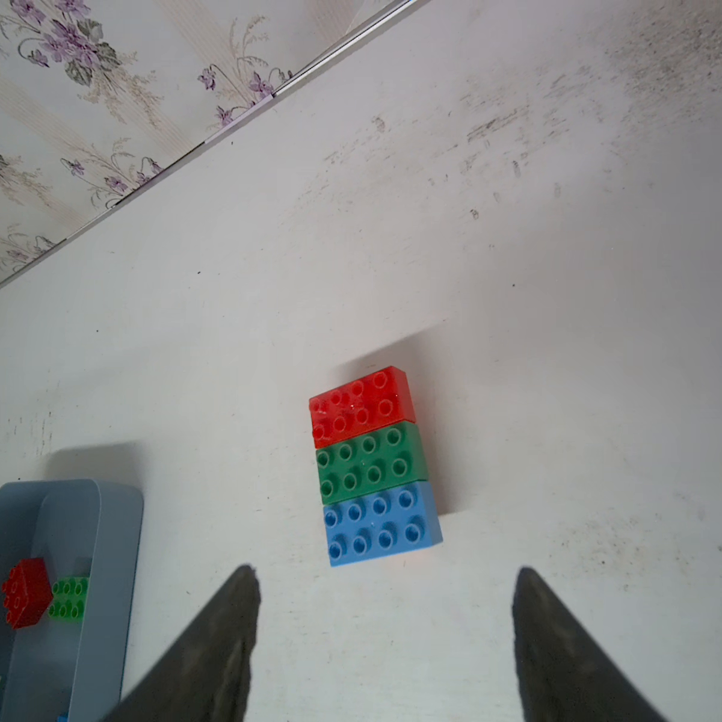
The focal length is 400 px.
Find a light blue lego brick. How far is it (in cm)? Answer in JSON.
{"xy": [387, 522], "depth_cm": 22.2}
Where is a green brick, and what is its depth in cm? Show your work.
Pixel: (375, 462)
Opposite edges: (318, 475), (422, 449)
Span in the image = sqrt((422 - 318)**2 + (475 - 449)**2) = 107 px
True span ~ 6.6 cm
Distance from the camera = focal length * true span / span in the image = 400 * 6.6 / 107 = 24.7 cm
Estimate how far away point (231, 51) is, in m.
0.43
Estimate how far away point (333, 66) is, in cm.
40.6
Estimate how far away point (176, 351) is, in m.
0.40
